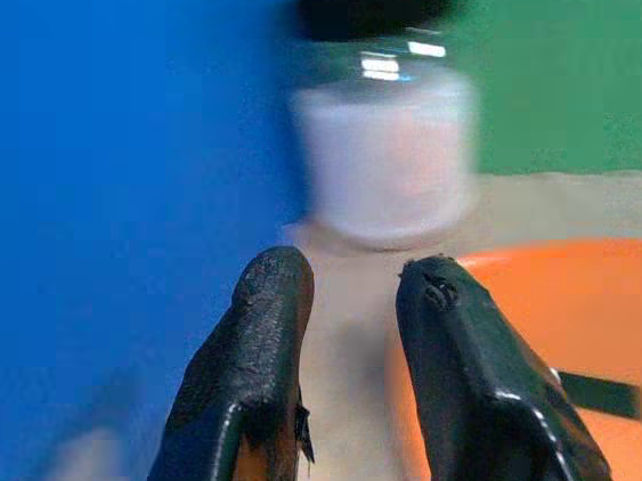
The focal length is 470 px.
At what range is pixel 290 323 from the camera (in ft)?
0.240

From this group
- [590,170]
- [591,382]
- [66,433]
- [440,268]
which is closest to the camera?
[440,268]

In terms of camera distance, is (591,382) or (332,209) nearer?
(591,382)

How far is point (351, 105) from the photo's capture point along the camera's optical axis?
26.5cm

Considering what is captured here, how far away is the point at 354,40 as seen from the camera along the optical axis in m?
0.244

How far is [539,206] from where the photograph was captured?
1.114 feet

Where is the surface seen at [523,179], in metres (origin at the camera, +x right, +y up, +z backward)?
(0.161, 0.049, -0.369)

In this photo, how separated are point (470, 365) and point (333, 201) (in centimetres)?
25.5

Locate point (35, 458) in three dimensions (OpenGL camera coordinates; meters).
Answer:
(-0.085, -0.065, -0.136)

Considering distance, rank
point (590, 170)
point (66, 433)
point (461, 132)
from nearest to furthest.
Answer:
point (66, 433)
point (461, 132)
point (590, 170)

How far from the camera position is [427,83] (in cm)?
26.4

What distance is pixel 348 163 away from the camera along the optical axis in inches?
11.35

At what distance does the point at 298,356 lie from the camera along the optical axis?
0.072m

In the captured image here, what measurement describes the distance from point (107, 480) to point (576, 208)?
328mm

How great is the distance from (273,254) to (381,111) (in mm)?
195

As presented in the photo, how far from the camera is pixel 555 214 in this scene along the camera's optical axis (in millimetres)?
330

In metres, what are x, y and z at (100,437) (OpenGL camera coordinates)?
(-0.077, -0.069, -0.160)

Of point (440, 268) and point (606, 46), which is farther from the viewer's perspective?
point (606, 46)

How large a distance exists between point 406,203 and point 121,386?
20.1 cm

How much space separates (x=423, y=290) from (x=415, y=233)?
0.783ft

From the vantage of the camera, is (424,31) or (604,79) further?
(604,79)

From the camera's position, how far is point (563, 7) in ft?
0.991

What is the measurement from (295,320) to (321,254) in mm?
246
